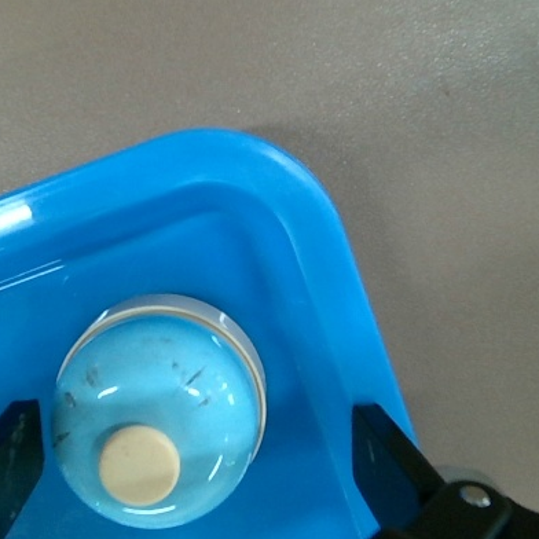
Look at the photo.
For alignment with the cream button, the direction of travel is left.
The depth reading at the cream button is 13.0 centimeters.
